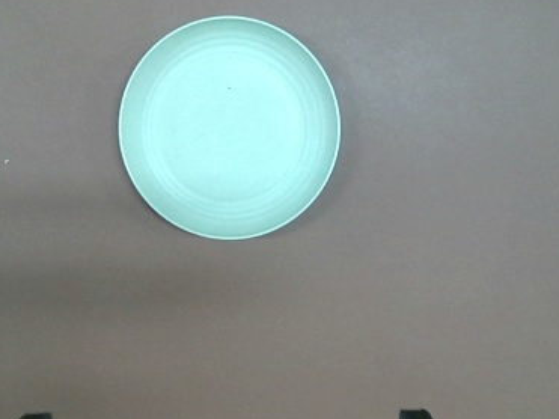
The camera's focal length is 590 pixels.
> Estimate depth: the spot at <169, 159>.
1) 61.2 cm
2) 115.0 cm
1
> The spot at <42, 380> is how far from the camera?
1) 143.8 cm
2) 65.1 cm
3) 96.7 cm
2
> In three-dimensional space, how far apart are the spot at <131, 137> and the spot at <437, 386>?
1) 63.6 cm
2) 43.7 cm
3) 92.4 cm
2
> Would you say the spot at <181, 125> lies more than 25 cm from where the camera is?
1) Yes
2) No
1
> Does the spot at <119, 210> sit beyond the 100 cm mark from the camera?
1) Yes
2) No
2
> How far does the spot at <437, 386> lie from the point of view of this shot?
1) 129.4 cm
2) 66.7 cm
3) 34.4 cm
2
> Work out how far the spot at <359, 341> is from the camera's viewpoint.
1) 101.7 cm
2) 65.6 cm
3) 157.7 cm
2
